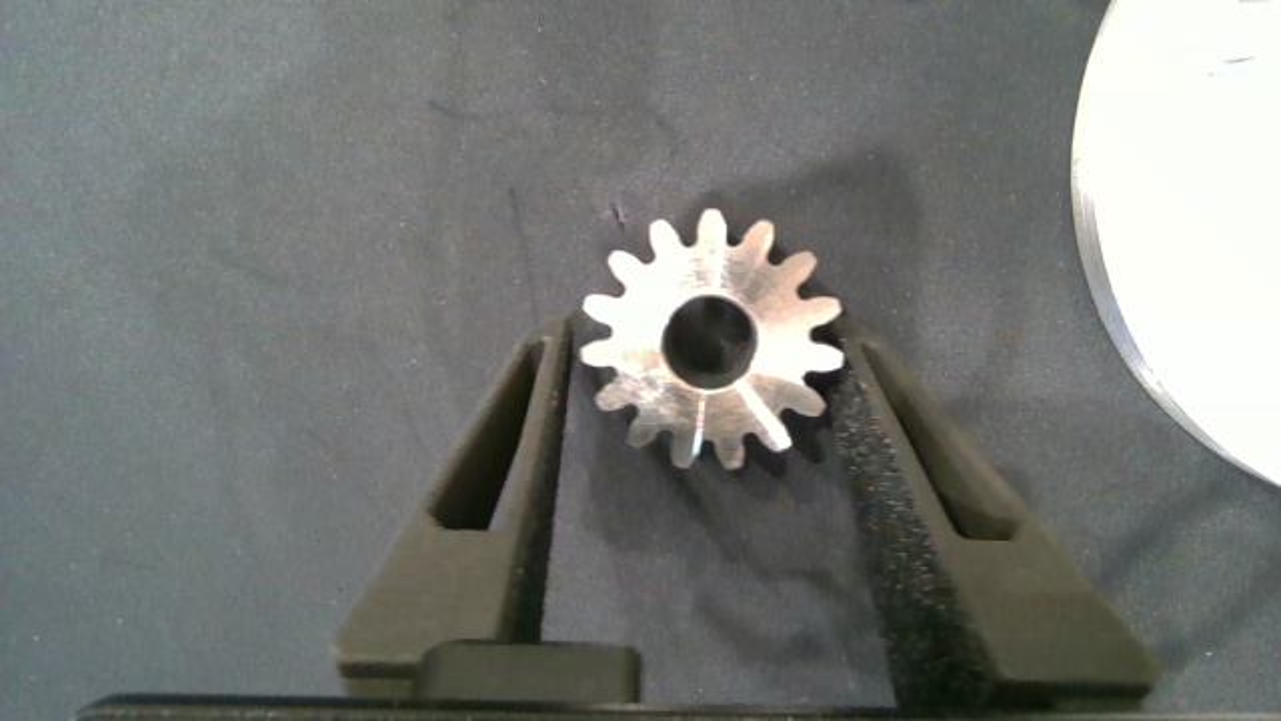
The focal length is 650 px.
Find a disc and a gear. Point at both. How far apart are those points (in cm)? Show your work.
Disc: pixel (1175, 143), depth ≈ 10.9 cm
Gear: pixel (709, 349), depth ≈ 12.2 cm
Offset in the image plane ≈ 8.5 cm
Depth offset = 12.2 − 10.9 = 1.3 cm
Distance = √(offset in the image plane² + depth offset²) = √(8.5² + 1.3²) = 8.6 cm
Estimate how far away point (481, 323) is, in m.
0.133
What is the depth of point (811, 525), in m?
0.132
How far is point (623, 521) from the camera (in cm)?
13.6
